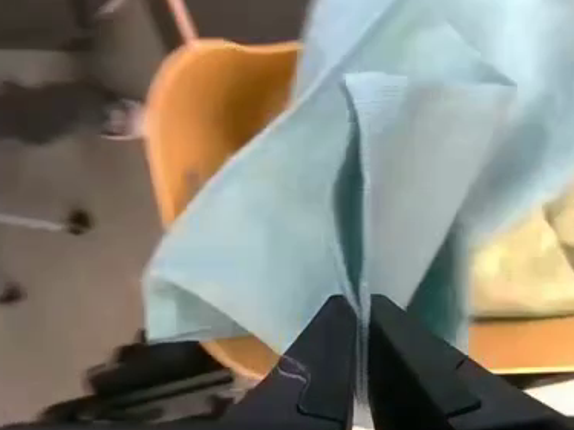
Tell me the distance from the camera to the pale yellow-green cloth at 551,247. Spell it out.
twenty-five centimetres
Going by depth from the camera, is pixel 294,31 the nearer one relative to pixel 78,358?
yes
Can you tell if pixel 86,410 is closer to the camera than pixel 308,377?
no
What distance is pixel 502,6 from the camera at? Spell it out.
twenty centimetres
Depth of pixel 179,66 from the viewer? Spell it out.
twenty-six centimetres
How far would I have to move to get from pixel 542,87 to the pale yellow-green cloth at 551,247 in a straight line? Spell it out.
nine centimetres
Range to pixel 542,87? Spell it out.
twenty-one centimetres
